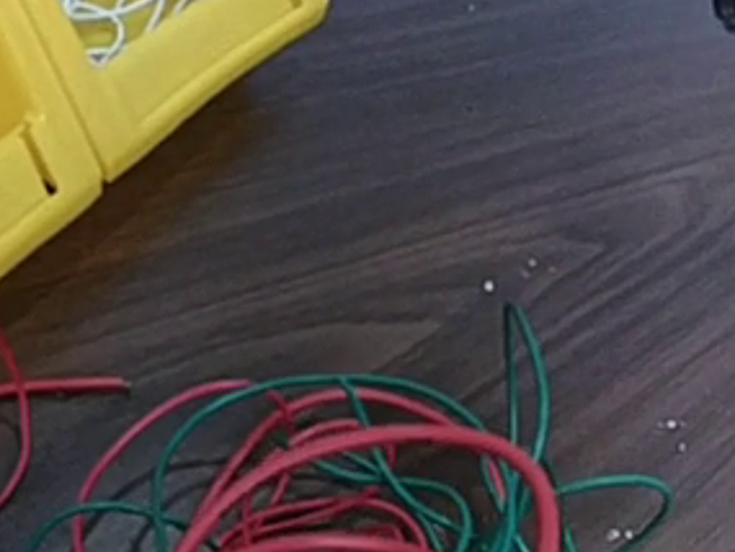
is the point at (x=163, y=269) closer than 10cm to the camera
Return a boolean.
false
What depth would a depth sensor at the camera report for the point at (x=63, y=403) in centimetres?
21.6
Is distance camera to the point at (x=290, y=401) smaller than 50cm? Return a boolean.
true
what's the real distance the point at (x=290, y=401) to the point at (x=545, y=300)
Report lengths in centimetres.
10.1
